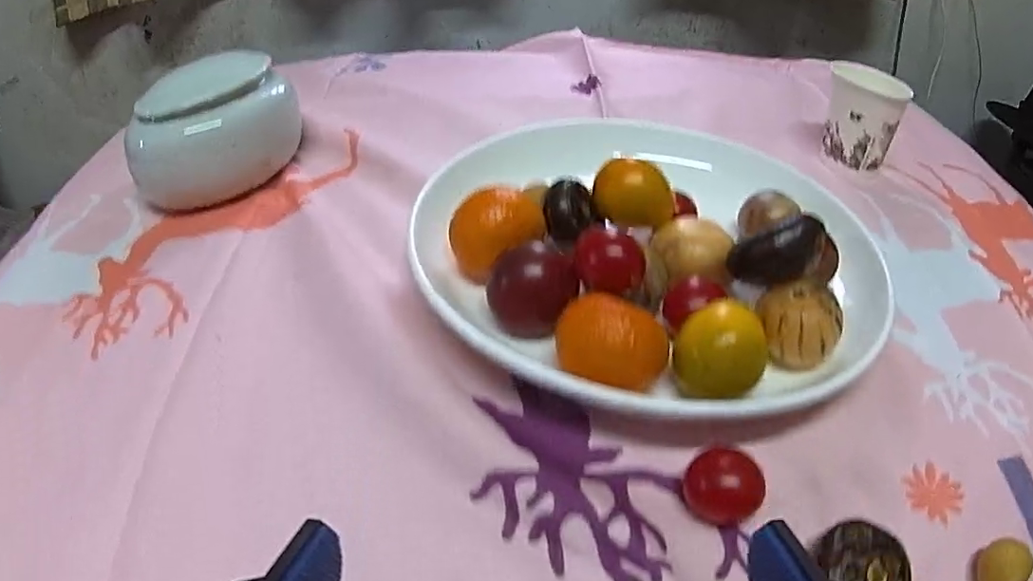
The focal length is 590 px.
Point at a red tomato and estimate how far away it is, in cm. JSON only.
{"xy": [723, 481], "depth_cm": 19.7}
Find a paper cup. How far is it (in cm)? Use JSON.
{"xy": [866, 108], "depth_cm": 36.1}
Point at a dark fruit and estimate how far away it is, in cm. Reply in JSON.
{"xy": [529, 288], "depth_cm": 24.2}
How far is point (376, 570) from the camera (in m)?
0.190
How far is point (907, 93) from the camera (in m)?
0.359
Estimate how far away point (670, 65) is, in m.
0.523
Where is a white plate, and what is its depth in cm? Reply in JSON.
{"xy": [719, 173], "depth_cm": 36.1}
